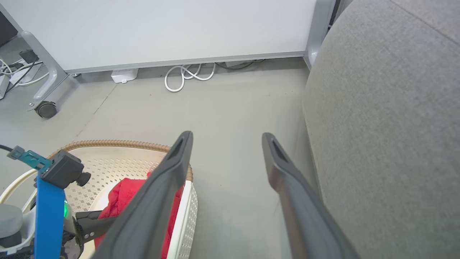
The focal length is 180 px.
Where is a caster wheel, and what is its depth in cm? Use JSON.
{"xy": [45, 110], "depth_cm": 60.2}
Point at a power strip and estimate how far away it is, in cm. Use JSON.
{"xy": [124, 76], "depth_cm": 69.9}
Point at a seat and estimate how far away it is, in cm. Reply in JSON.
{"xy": [388, 126], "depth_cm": 14.1}
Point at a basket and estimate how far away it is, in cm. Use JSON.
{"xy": [118, 143], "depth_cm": 31.6}
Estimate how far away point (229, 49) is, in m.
0.591
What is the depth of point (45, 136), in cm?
56.8
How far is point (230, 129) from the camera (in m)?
0.513
